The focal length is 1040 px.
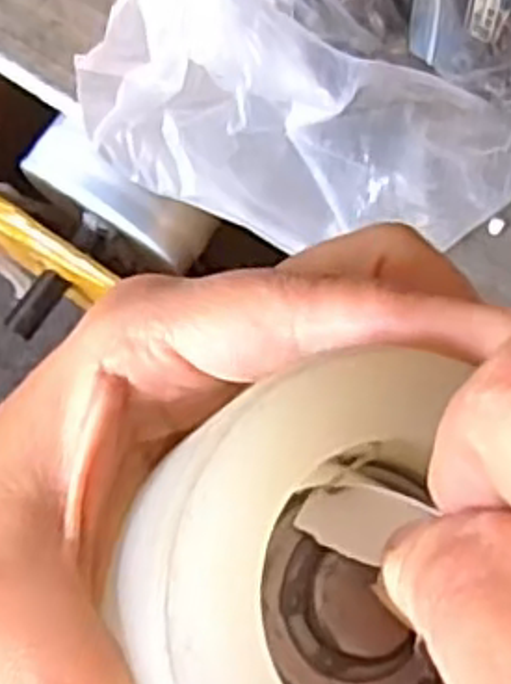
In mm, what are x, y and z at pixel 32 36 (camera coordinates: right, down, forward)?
(-128, -174, 587)

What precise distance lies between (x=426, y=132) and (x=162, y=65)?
0.451 ft

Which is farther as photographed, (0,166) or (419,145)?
(0,166)

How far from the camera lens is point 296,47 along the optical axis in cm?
43.8

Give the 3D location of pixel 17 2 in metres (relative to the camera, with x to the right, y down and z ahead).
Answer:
(-0.138, -0.195, 0.590)

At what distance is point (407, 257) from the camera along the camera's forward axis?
0.660ft

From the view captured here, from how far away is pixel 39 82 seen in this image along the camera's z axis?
58.3 cm

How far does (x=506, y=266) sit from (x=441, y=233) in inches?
1.52

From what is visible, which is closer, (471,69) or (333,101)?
(333,101)

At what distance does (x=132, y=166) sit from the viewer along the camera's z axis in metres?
0.51

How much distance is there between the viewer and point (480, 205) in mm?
527

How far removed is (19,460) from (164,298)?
3.8 centimetres

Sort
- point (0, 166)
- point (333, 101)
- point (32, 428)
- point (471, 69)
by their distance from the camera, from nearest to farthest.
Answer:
point (32, 428) → point (333, 101) → point (471, 69) → point (0, 166)

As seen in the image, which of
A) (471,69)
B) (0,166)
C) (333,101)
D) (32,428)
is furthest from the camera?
(0,166)

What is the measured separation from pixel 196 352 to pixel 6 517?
42 millimetres

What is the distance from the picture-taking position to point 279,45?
434 millimetres

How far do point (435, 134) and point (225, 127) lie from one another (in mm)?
107

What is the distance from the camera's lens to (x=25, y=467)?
0.19 m

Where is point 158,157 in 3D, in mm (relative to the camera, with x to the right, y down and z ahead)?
(-48, -91, 510)

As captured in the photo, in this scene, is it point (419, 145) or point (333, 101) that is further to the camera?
point (419, 145)

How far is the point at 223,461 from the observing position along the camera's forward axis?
5.72 inches

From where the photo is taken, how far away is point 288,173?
537mm

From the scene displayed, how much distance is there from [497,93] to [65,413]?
38.3 cm
